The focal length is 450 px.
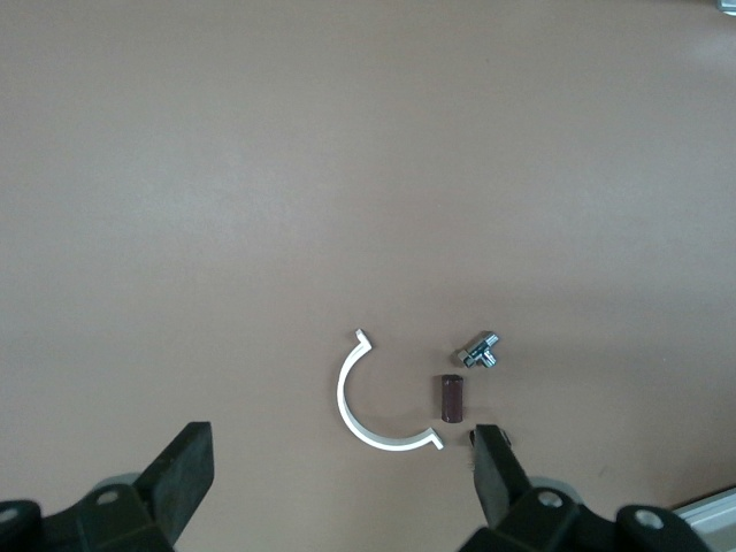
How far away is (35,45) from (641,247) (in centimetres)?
86.7

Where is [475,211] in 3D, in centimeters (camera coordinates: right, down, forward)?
(14.3, -9.6, 61.2)

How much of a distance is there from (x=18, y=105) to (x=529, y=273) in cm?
73.1

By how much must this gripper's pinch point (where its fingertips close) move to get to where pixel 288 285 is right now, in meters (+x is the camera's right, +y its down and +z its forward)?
(-0.105, -0.056, 0.455)

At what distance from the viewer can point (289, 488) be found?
644 mm

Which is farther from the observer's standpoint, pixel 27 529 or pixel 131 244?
pixel 131 244

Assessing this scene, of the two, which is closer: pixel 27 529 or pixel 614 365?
pixel 27 529

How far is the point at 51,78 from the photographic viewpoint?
1.948 ft

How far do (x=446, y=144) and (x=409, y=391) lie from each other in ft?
1.138

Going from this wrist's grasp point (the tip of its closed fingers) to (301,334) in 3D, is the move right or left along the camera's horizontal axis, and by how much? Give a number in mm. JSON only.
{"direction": "left", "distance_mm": 87}

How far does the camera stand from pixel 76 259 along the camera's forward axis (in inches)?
24.15

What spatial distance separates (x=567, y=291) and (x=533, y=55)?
0.324 m

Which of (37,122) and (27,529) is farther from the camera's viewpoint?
(37,122)

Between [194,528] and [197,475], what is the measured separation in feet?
2.058

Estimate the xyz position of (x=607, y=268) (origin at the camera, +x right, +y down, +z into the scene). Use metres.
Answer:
(0.330, -0.017, 0.620)

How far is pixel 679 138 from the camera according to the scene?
23.85 inches

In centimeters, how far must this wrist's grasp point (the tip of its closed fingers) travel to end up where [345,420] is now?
47.2

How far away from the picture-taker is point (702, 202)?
0.613m

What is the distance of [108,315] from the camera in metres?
0.620

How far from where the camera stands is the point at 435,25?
591 mm

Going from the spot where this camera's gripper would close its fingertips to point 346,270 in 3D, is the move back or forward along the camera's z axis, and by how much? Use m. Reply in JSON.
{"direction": "forward", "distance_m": 0.453}

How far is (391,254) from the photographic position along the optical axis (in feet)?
2.022

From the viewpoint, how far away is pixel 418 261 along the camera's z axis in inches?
24.31

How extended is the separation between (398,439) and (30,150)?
2.117ft

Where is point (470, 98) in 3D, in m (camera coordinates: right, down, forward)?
(0.134, -0.247, 0.599)
